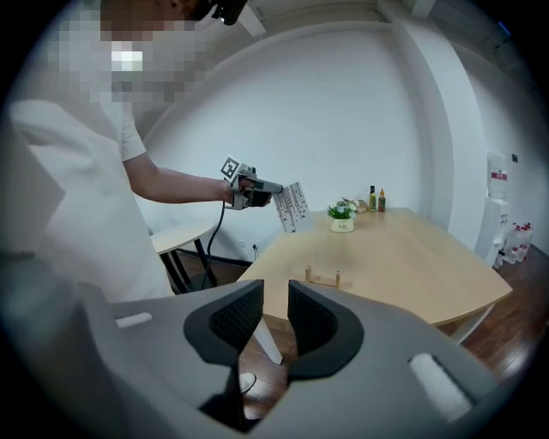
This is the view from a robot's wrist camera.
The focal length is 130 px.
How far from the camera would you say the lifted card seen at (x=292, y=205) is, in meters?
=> 0.34 metres or so.
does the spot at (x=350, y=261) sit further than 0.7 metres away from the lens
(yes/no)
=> no
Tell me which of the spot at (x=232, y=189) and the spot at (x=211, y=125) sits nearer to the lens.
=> It's the spot at (x=232, y=189).
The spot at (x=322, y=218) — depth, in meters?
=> 0.91 metres or so.
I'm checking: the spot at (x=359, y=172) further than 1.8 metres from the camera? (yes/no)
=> no
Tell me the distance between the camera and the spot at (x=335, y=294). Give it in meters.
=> Somewhere near 0.08 metres.
